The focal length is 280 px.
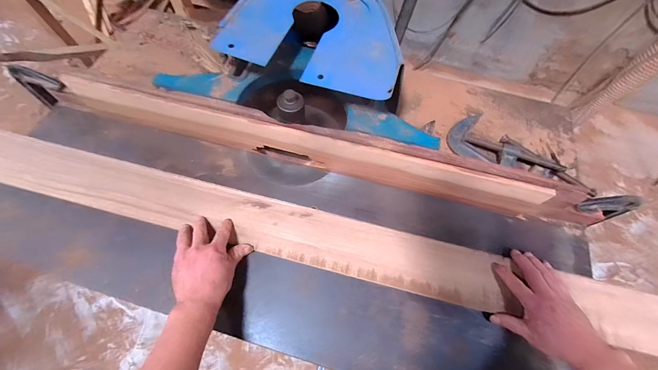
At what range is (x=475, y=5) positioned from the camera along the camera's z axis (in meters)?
1.402

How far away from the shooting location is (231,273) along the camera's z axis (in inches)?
17.36

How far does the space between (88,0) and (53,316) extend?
69.34 inches

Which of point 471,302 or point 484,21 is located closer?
point 471,302

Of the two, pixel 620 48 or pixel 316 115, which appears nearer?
pixel 316 115

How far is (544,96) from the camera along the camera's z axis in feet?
5.528

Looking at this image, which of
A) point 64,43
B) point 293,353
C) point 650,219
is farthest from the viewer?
point 650,219

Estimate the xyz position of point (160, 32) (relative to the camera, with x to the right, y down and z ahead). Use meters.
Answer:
(-0.429, -0.388, 0.707)

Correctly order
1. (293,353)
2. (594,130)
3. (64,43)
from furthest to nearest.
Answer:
(594,130)
(64,43)
(293,353)

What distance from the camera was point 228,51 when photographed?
1.533ft

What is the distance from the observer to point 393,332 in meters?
0.447

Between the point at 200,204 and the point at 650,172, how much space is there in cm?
226.8

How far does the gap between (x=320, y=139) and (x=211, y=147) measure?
0.250 metres

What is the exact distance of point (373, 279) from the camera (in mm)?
468

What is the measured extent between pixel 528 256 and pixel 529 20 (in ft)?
4.722

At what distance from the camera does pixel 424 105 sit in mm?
651

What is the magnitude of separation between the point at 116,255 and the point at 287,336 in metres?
0.326

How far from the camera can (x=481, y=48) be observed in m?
1.578

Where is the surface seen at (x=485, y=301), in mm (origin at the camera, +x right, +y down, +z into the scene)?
(261, 195, 464)

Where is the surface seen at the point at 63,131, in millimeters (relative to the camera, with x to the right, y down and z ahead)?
(-554, -112, 581)

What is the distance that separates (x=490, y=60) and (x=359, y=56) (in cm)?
151.9

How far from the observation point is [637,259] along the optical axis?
1.329 m

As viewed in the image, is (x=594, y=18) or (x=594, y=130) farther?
(x=594, y=130)
